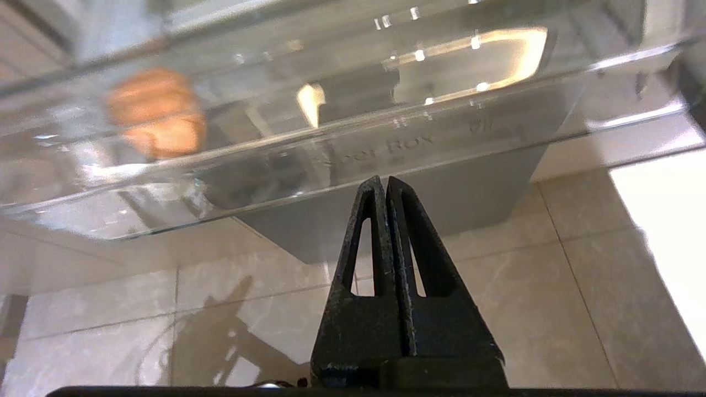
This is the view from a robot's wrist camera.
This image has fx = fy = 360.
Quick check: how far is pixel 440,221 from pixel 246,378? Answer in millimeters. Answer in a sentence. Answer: The real-world distance between pixel 440,221 and pixel 246,378 is approximately 729 mm.
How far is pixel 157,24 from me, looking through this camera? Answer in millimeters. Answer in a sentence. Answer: The depth at pixel 157,24 is 368 mm.
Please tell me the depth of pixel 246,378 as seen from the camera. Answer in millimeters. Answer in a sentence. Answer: Pixel 246,378 is at a depth of 1051 mm.
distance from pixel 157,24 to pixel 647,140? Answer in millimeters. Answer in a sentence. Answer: The 3D distance between pixel 157,24 and pixel 647,140 comes to 1217 mm.
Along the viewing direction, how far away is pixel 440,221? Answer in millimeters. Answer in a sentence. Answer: The camera sees pixel 440,221 at a depth of 946 mm.
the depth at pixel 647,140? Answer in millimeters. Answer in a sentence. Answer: From the lens, pixel 647,140 is about 1000 mm away.
